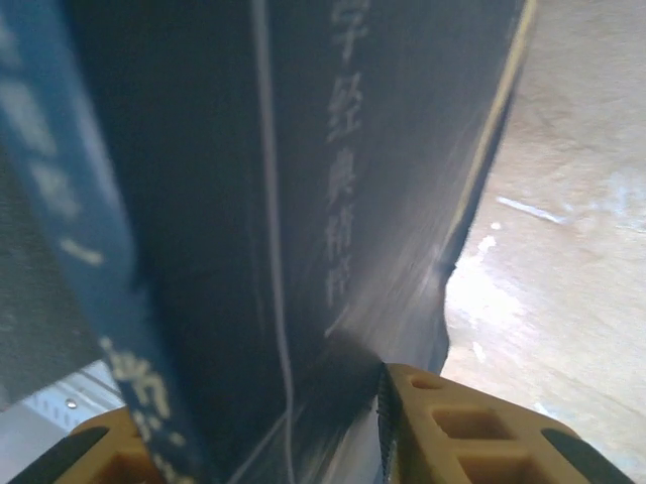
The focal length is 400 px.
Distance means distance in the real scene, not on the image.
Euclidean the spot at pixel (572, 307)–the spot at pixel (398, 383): 11.7cm
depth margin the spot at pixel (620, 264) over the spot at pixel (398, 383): 6.7cm
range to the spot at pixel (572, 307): 15.9cm
